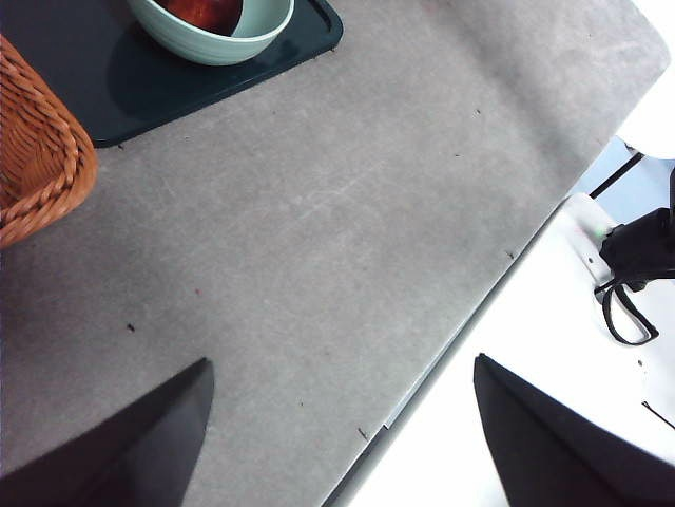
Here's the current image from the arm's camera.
Input: What's the camera-distance offset of the surface at (582, 355) beyond the surface at (21, 190)? Answer in a sentence.
Output: From the viewpoint, the surface at (582, 355) is farther than the surface at (21, 190) by approximately 16.1 cm.
Input: What's the camera-distance offset of the surface at (594, 267) beyond the surface at (268, 276)? Answer in a sentence.
Output: From the viewpoint, the surface at (594, 267) is farther than the surface at (268, 276) by approximately 15.0 cm.
Input: What's the camera-distance offset of the surface at (336, 60) beyond the surface at (75, 431)? Answer in a sentence.
Output: From the viewpoint, the surface at (336, 60) is farther than the surface at (75, 431) by approximately 18.7 cm.
Input: Distance of the surface at (375, 185) from the lens? Answer in a sentence.
Output: In this image, the depth of the surface at (375, 185) is roughly 40.2 cm.
